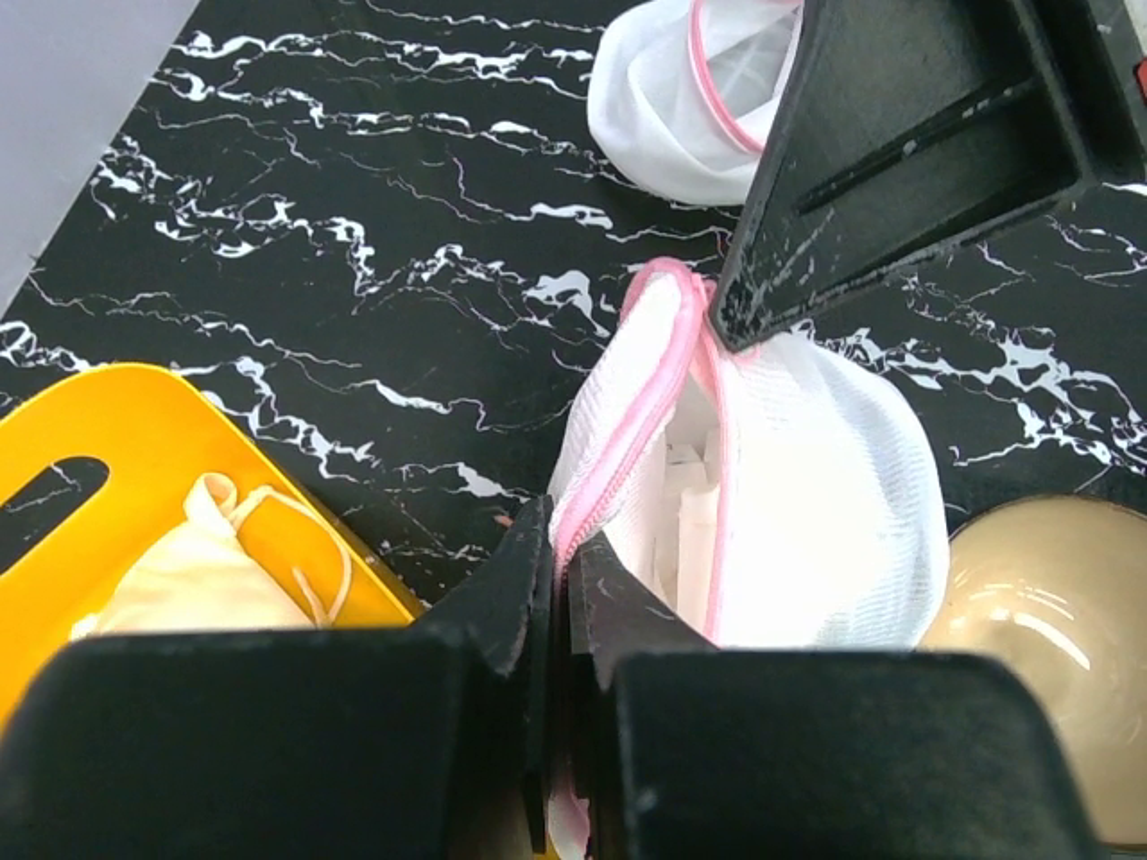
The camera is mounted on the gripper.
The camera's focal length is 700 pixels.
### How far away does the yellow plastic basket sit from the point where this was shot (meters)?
0.325 meters

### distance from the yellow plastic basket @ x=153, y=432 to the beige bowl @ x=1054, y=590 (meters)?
0.417 meters

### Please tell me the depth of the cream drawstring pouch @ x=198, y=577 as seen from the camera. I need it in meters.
0.331 meters

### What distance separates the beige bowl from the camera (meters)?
0.307 meters

